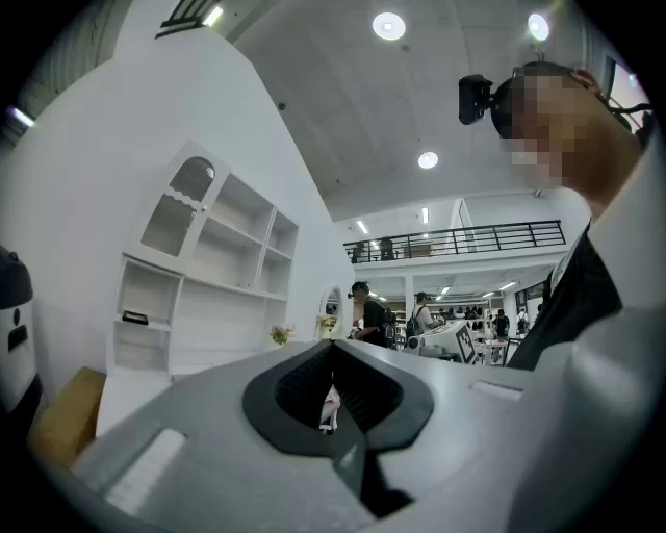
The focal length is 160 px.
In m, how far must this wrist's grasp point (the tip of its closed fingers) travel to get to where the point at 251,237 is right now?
0.967

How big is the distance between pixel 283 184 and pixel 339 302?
5.793ft

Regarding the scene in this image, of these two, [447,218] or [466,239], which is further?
[447,218]

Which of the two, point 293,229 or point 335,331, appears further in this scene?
point 335,331

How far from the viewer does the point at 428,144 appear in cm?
353.2

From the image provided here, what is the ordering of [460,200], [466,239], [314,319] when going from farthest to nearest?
[460,200]
[466,239]
[314,319]

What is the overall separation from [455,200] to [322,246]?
579.6 centimetres

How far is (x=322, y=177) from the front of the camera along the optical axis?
546.0 centimetres

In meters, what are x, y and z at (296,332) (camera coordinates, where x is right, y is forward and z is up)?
(-0.363, 1.527, -0.702)

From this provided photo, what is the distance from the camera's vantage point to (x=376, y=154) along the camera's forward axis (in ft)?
14.228

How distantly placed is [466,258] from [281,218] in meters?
4.700

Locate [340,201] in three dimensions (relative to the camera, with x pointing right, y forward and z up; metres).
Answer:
(0.374, 5.864, 2.477)

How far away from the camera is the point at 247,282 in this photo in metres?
0.956

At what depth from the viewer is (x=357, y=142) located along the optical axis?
13.386ft

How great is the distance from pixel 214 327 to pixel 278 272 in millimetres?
627

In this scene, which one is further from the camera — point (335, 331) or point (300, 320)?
point (335, 331)

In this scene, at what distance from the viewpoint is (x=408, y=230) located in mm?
6412

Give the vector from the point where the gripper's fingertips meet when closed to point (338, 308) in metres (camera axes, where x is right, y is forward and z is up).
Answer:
(0.106, 2.220, -0.615)

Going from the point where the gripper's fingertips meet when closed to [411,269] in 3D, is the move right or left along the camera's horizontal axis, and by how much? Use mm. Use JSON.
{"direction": "right", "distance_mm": 2300}

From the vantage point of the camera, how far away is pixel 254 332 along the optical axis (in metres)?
1.124

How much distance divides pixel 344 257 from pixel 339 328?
1.202 metres

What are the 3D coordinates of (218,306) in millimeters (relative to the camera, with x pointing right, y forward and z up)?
(-757, 901, -280)

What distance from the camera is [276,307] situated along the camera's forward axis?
46.73 inches

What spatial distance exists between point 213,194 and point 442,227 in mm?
7732

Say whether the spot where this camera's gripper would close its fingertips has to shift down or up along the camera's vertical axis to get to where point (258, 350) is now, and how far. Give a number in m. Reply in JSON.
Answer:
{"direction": "down", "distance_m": 0.649}

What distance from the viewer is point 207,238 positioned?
2.825 ft

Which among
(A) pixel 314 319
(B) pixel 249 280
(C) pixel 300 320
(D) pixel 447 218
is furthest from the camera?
(D) pixel 447 218
